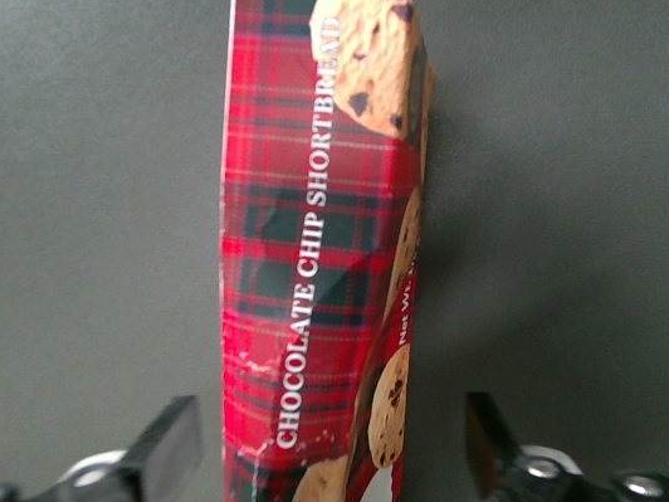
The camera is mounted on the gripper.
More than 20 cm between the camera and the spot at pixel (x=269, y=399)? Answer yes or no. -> no
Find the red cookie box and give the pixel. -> (x=316, y=272)
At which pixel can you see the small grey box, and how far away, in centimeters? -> not in frame
